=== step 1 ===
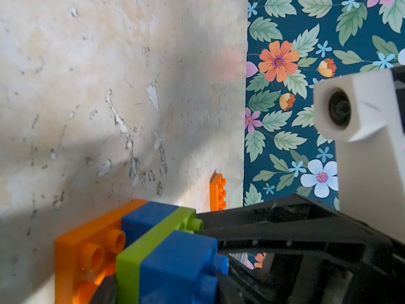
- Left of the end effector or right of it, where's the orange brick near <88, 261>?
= left
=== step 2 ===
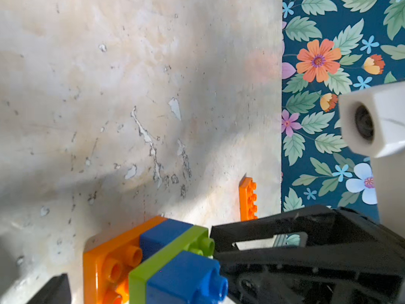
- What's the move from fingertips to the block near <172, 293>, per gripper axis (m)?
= 0.001 to the right, 0.005 down and 0.002 forward
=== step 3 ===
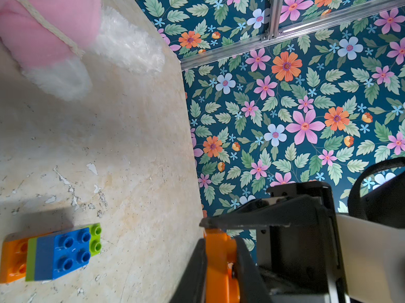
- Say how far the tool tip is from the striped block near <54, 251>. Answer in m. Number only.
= 0.151
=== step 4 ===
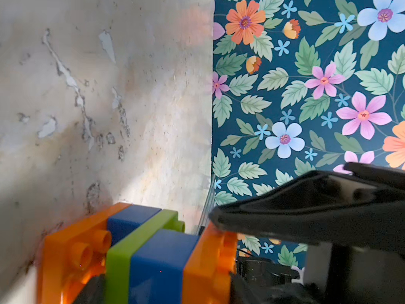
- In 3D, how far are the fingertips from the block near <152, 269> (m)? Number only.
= 0.015
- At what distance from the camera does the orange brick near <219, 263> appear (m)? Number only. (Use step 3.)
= 0.076
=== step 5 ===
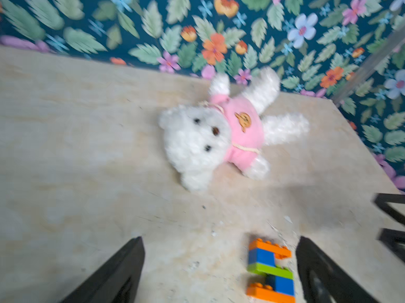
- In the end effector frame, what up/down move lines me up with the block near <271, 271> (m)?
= 0.191 down
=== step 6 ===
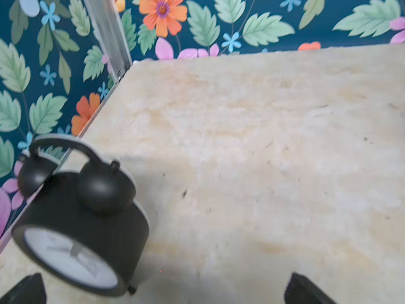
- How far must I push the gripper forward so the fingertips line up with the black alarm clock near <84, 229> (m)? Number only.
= 0.052
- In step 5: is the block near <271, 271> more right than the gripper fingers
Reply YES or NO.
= YES
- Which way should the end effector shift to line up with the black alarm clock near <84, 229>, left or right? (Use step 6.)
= left
